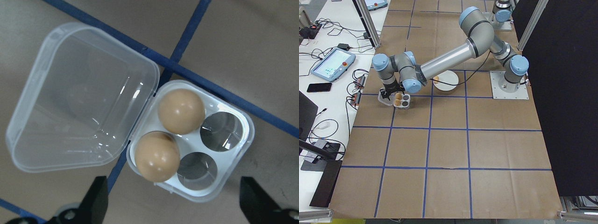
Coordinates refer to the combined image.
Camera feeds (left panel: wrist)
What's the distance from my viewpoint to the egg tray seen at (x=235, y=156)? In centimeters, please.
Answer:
21.1cm.
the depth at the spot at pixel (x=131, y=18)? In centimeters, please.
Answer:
21.8cm.
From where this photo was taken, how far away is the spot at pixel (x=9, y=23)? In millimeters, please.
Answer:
218mm.
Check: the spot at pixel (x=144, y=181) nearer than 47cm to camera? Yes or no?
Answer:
Yes.
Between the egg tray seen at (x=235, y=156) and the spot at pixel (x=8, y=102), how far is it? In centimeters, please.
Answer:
24.4cm.
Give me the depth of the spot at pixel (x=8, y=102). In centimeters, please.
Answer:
23.4cm.
